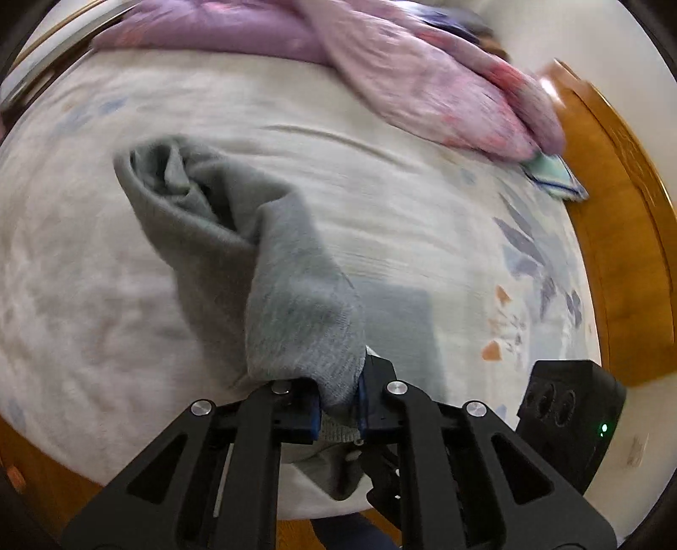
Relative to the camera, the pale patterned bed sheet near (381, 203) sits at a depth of 433 millimeters.
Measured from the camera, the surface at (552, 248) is 664 millimeters away.
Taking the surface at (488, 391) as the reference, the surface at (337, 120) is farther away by 82 millimeters.
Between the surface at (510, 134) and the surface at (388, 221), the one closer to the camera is the surface at (388, 221).
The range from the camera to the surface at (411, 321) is 376 millimeters.
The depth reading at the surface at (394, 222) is 428 millimeters.
